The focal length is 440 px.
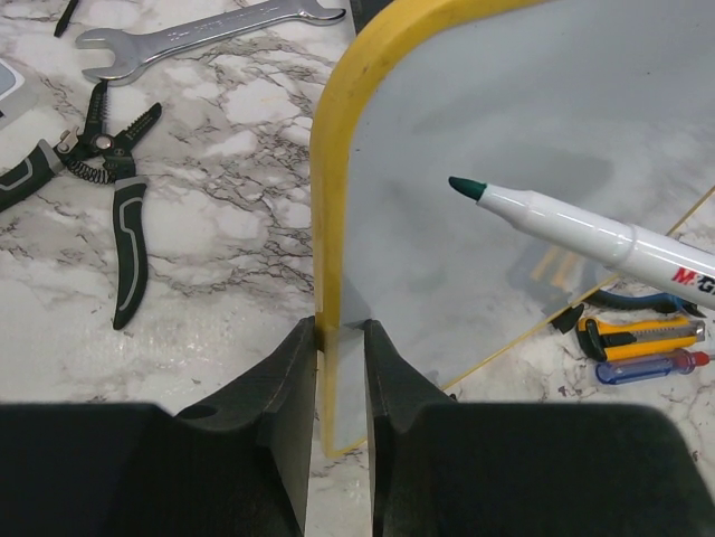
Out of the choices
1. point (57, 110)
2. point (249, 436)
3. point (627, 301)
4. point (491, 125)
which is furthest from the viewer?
point (627, 301)

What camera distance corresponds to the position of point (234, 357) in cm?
30.1

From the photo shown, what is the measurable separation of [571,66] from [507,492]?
0.357 feet

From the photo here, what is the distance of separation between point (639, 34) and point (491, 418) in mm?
122

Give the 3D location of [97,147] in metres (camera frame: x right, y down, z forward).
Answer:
(-0.182, -0.087, 0.299)

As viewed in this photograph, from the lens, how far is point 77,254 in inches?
11.29

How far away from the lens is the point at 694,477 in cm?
3.1

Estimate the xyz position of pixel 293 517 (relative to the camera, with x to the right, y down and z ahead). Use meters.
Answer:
(-0.015, 0.054, 0.097)

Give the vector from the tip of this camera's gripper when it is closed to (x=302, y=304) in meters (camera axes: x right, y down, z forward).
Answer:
(-0.037, 0.004, 0.174)

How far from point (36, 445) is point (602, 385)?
0.434 m

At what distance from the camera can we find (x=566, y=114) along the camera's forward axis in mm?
122

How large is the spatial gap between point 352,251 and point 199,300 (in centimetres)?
21.7

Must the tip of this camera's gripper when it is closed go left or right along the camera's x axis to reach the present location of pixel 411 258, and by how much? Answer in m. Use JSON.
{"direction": "right", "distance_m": 0.023}

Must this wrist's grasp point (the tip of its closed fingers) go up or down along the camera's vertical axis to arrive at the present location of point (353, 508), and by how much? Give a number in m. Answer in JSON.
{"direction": "down", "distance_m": 0.144}

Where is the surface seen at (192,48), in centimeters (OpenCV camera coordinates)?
(-13.3, -17.7, 34.2)

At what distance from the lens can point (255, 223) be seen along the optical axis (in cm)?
32.6

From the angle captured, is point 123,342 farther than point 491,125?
Yes

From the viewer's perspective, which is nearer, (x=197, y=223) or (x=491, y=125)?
(x=491, y=125)

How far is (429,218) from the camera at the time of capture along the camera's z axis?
0.126 meters

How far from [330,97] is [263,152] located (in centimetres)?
27.3

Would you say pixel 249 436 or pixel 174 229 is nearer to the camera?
pixel 249 436

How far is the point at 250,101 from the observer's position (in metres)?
0.347

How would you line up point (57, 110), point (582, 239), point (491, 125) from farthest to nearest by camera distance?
point (57, 110) > point (491, 125) > point (582, 239)

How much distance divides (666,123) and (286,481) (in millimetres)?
175

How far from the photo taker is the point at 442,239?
0.461ft

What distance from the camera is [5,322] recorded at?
267 mm

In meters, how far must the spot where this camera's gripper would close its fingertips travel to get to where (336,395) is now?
0.047
